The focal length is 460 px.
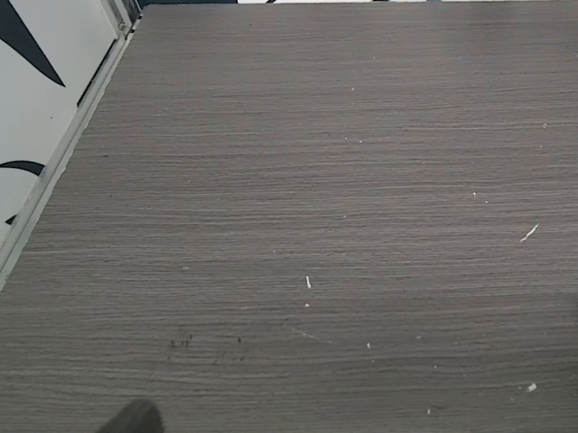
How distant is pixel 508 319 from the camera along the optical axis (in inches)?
12.97

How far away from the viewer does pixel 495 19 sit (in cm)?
52.9

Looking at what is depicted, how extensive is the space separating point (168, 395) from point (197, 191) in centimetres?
16.8

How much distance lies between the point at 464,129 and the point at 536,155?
74 mm

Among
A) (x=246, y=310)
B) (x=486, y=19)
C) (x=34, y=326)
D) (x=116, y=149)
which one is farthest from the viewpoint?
(x=486, y=19)

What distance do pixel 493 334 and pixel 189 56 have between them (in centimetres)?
44.4

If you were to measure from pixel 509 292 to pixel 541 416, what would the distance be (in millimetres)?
83

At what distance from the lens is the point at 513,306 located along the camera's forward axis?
33.3 cm

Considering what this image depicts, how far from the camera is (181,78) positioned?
546 millimetres

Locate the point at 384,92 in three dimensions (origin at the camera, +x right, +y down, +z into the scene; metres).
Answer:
(0.106, -0.127, 0.486)

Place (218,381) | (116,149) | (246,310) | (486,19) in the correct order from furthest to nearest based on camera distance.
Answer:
(486,19) → (116,149) → (246,310) → (218,381)

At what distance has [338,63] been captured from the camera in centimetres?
52.3

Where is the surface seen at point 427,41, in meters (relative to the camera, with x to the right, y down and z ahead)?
(0.168, -0.198, 0.524)

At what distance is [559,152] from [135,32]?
519 mm

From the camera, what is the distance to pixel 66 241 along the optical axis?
440 mm

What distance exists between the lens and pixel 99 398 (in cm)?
35.9

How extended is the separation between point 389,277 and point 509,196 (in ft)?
0.43

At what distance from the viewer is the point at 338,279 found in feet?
1.22

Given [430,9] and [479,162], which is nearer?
[479,162]

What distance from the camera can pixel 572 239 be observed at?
35.2 centimetres

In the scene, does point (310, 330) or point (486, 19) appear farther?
point (486, 19)

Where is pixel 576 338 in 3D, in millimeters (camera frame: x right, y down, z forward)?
(208, 83, 313)
